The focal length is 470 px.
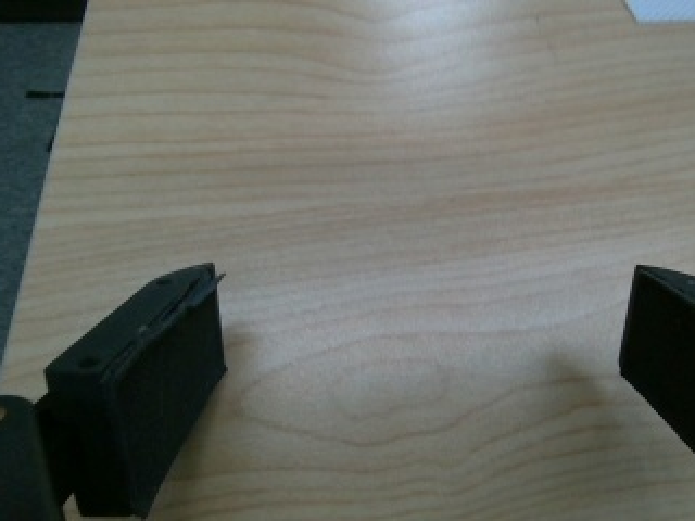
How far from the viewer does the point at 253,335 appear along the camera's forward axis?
111 mm

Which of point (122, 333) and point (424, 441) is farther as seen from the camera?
point (424, 441)

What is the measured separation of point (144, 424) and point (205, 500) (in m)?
0.037

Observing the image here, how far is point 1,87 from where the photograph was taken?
3.690 feet

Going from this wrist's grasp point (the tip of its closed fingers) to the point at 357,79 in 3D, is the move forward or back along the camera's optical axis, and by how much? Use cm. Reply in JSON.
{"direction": "forward", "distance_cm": 3.7}

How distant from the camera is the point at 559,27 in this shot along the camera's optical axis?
16.4cm

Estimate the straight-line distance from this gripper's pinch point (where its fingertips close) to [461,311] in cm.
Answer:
1.1

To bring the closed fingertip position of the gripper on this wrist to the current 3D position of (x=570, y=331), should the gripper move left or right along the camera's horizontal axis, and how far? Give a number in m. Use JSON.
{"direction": "right", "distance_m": 0.037}

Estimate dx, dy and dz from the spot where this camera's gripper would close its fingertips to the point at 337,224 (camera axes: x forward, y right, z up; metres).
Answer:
(0.012, -0.020, 0.017)

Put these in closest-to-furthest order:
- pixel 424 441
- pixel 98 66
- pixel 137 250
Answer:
pixel 424 441, pixel 137 250, pixel 98 66

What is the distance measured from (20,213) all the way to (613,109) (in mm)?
1102

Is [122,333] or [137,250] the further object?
[137,250]

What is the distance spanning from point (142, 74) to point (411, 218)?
95mm

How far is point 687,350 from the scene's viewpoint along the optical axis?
7.2 centimetres

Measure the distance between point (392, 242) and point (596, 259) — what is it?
0.179 feet

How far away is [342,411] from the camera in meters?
0.103

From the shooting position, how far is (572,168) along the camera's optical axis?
0.135 m

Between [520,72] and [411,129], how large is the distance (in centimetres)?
4.6

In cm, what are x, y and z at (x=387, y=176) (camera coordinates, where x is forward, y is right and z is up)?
(13.2, 1.2, 2.3)

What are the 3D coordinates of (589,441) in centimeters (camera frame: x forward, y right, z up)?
(10.0, 5.3, -4.0)

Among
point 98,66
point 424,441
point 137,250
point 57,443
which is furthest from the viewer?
point 98,66

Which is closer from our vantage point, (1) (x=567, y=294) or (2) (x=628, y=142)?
(1) (x=567, y=294)

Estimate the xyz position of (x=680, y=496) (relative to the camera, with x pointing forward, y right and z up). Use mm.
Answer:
(95, 71, -50)

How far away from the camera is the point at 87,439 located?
0.207 feet

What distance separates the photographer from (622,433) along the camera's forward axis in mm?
101

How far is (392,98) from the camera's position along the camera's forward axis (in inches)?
5.75
